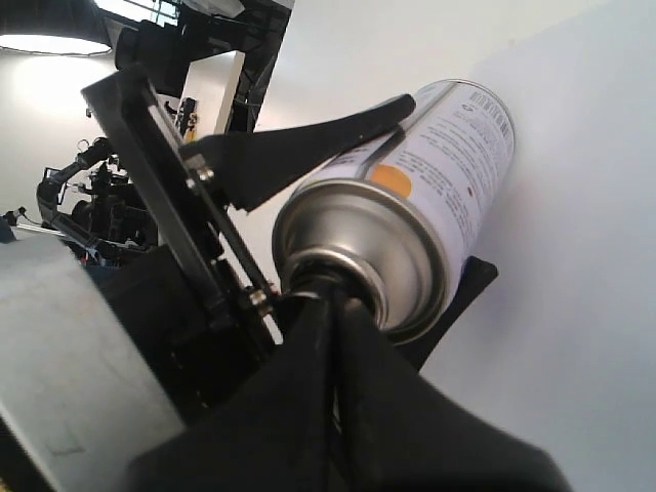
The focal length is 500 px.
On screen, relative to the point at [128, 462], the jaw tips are higher.
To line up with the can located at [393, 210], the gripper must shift right.
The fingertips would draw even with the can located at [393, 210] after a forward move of 1 in.
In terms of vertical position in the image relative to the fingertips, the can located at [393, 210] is further up.
